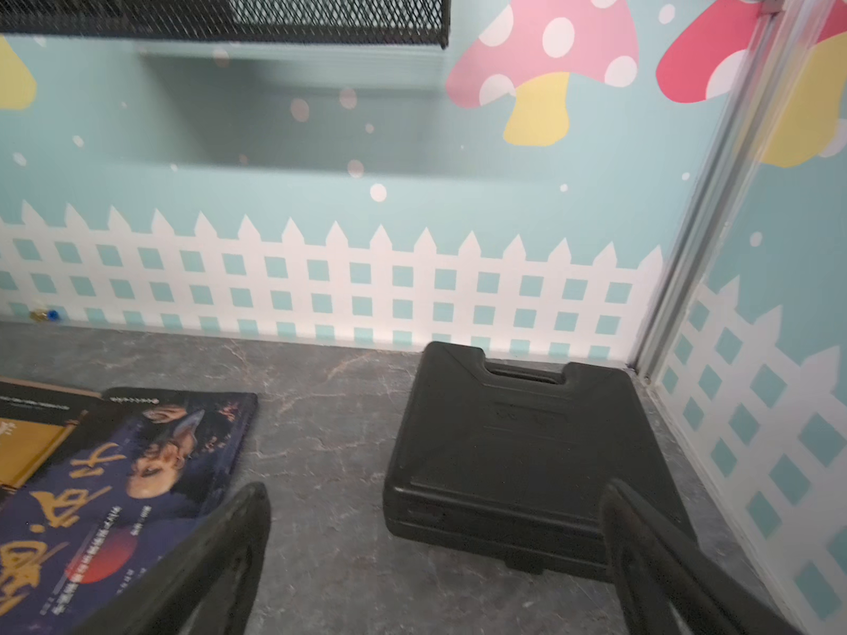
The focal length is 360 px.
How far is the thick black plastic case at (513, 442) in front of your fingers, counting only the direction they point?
Close to 16.6 centimeters.
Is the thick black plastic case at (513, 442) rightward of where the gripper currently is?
yes
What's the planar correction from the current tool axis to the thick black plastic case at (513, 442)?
The gripper should go 6.6 centimeters right and 14.9 centimeters down.
